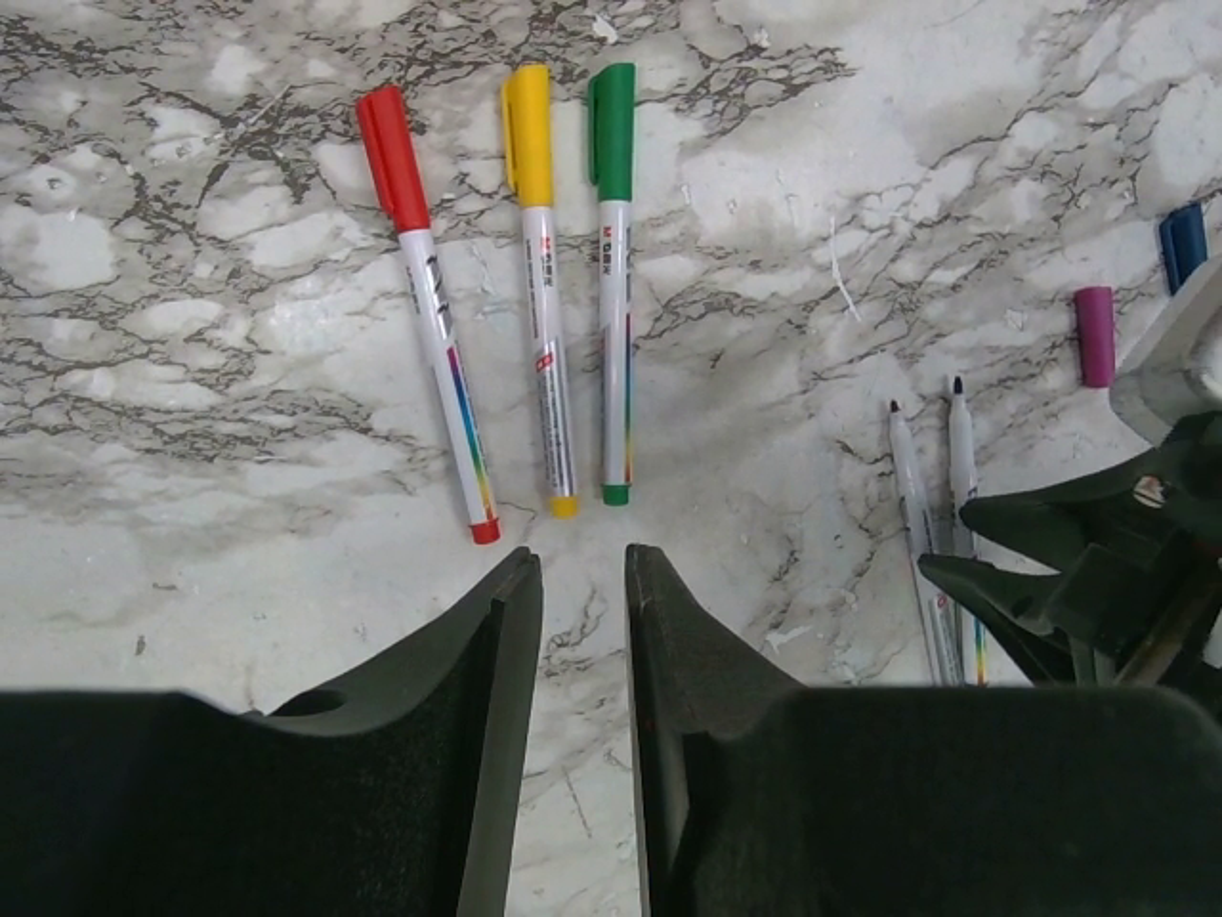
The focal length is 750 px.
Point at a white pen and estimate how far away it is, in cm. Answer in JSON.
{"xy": [913, 507], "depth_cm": 29.2}
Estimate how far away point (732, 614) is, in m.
0.282
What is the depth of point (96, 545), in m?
0.220
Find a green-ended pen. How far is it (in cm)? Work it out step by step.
Pixel: (613, 90)
Edges: (608, 503), (612, 65)
Size in the image = sqrt((612 - 608)**2 + (503 - 65)**2) = 438 px
Actual size ~ 13.9 cm
Depth = focal length * actual size / size in the image = 750 * 13.9 / 438 = 23.8 cm
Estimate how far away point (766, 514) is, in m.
0.280
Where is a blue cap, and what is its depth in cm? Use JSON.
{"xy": [1180, 234], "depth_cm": 30.6}
